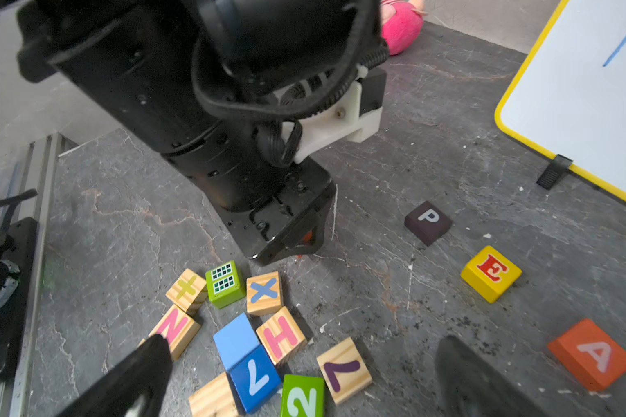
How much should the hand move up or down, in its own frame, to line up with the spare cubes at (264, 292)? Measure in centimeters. Shift 9.4 cm down.
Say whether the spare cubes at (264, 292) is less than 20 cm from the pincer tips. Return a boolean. True
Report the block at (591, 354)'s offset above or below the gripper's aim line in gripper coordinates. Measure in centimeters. It's 8.2 cm down in the gripper's frame.
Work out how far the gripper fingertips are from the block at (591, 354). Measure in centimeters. Something like 21.0 cm.
